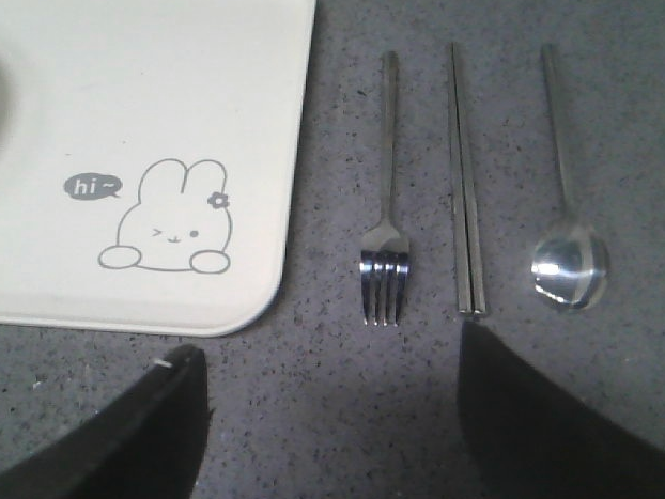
sensor-to-pixel (297,137) distance (cm) ... 29.6
how much farther pixel (553,158) is than pixel (98,409) (cm) ... 5.9
pixel (567,188) depth estimate (cm) ... 28.2
nearest pick (pixel (381,33), pixel (253,250)) ... pixel (253,250)
pixel (568,283) depth from viewpoint (cm) ... 26.3
